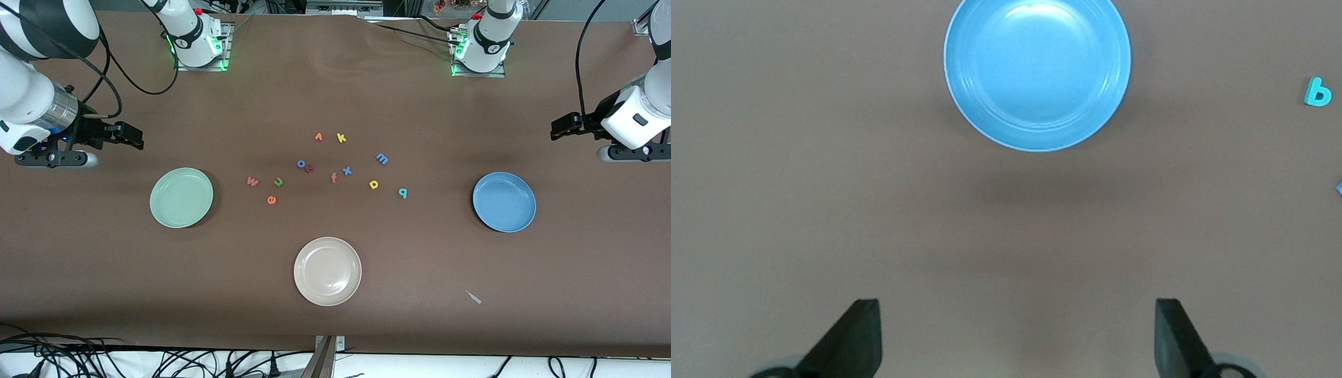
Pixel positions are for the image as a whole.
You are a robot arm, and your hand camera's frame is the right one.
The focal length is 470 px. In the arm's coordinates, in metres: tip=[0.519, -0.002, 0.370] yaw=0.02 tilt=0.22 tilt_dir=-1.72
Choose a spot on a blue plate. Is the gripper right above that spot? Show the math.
Blue plate: at (1038, 59)
Going straight down, the gripper lands at: (1051, 89)
Error right in the picture ≈ -0.013 m
Error up in the picture ≈ 0.033 m
Picture right, in the arm's axes = (cos(yaw), sin(yaw)) = (cos(0.02), sin(0.02)) = (1.000, 0.020)
Picture up, in the arm's axes = (-sin(yaw), cos(yaw)) = (-0.020, 1.000)
Move = error right × picture right + error up × picture up = -0.013 × (1.000, 0.020) + 0.033 × (-0.020, 1.000) = (-0.014, 0.033) m
Goal = tip + move = (0.519, -0.002) + (-0.014, 0.033) = (0.505, 0.031) m
Distance to move = √((-0.014)² + 0.033²) = 0.036 m
Lined up (within 0.02 m)? 0.036 ≥ 0.02, so no
